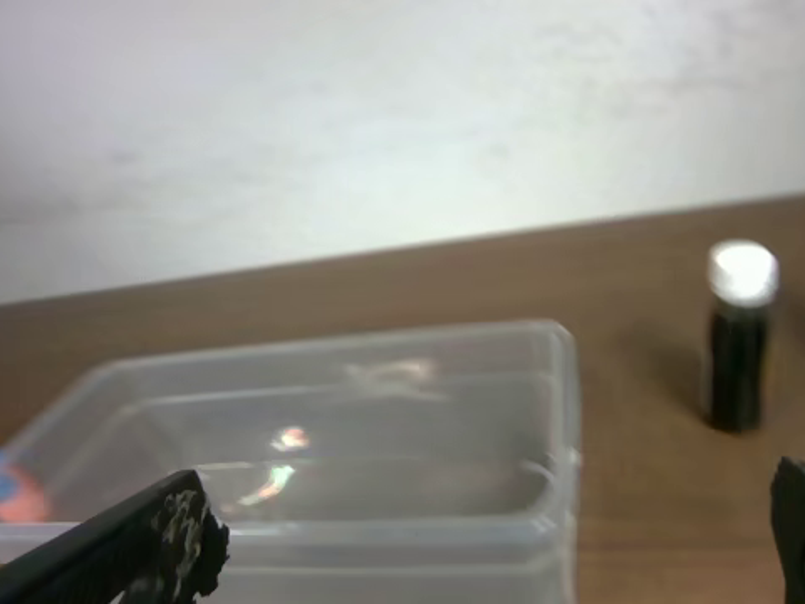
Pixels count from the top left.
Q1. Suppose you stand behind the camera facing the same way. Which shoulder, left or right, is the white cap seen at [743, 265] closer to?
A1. Right.

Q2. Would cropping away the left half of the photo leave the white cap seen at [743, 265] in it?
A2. Yes.

